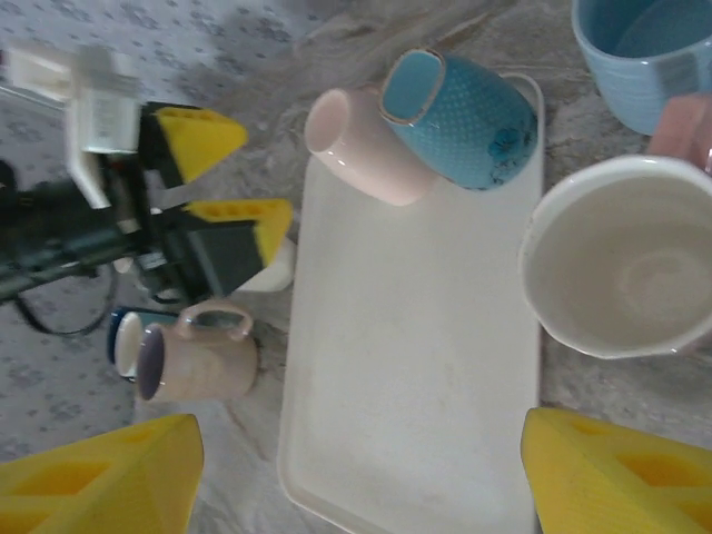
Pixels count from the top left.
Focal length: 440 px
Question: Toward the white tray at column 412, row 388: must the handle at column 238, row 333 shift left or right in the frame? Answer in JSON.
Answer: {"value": "right"}

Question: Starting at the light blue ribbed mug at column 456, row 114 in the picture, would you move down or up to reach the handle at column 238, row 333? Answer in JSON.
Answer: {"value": "down"}

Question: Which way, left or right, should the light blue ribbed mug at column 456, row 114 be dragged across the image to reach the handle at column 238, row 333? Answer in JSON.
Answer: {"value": "left"}

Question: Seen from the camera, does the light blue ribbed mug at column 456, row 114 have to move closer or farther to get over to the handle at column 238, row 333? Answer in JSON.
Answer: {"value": "farther"}

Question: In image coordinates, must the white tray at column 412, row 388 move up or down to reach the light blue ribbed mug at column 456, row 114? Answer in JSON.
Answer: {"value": "up"}

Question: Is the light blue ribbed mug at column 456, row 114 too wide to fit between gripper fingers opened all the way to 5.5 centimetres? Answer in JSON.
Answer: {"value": true}

